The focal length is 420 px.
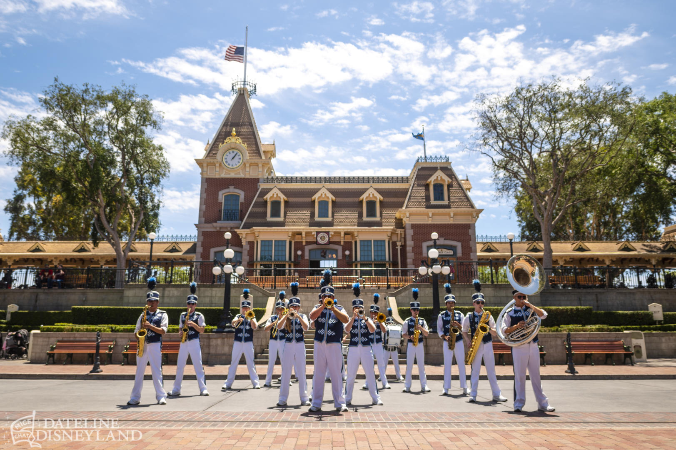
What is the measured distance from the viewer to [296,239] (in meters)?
28.9

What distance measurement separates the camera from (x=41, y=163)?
26.6 metres

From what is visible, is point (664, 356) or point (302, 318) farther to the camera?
point (664, 356)

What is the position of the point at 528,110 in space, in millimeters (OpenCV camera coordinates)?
(11331, -6831, 24984)

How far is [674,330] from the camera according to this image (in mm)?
18719

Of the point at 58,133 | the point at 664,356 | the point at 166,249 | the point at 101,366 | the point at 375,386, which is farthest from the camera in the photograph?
the point at 166,249

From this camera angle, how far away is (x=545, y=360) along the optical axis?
14.8 m

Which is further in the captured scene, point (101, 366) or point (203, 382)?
point (101, 366)

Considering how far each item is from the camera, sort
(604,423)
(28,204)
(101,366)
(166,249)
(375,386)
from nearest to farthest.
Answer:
(604,423), (375,386), (101,366), (166,249), (28,204)

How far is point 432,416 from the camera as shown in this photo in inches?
269

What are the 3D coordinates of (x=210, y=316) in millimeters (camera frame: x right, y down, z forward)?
(-5527, 3934, 18141)

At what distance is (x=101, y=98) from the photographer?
27.0 m

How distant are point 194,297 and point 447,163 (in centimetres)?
2393

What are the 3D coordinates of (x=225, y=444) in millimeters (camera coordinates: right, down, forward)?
(-1375, 2692, 5152)

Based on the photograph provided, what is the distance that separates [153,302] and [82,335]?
28.7 ft

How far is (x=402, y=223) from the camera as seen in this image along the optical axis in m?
29.5

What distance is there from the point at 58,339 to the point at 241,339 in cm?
901

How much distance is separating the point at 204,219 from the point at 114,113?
9022 millimetres

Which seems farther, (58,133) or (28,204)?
(28,204)

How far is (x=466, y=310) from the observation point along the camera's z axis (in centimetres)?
1795

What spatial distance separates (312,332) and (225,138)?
2005 centimetres

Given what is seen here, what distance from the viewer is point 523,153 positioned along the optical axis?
1040 inches

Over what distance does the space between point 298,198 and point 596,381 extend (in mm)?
22307
